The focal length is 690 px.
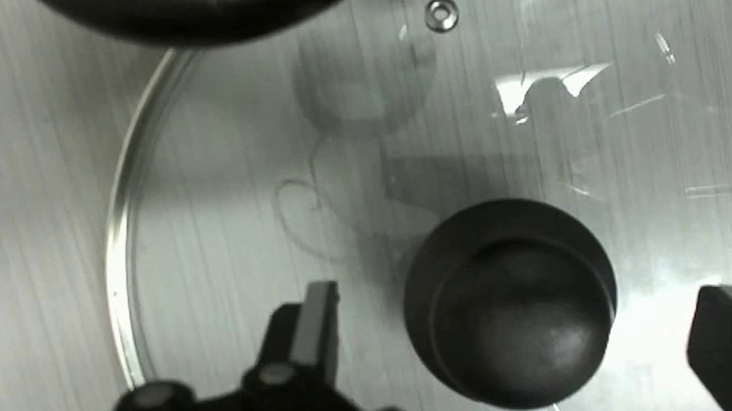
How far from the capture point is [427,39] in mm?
216

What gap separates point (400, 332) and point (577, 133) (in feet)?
0.28

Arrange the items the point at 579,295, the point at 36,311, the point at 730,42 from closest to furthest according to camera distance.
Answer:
the point at 579,295, the point at 730,42, the point at 36,311

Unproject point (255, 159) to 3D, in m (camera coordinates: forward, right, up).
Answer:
(0.224, -0.035, 0.015)

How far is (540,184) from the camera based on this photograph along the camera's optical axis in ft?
0.71

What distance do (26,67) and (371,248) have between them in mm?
124

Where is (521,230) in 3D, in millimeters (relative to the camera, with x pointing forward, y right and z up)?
(187, 42, -7)

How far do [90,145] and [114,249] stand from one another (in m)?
0.03

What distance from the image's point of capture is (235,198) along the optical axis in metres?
0.23

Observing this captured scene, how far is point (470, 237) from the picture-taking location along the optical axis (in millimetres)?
191

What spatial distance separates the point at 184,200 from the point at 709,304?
156mm

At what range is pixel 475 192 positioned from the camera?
0.22m

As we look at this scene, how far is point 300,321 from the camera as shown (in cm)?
13.9

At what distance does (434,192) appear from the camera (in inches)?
8.68

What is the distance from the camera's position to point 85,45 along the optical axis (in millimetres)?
224

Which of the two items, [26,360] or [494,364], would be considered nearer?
[494,364]

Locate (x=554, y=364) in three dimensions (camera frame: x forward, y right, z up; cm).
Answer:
(17.5, 4.8, -4.1)

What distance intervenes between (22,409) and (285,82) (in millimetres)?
144

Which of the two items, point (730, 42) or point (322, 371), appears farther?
point (730, 42)

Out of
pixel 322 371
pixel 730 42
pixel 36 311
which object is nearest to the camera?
pixel 322 371

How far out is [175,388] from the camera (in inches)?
4.45

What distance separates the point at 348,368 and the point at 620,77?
127mm

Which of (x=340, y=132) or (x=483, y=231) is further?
(x=340, y=132)
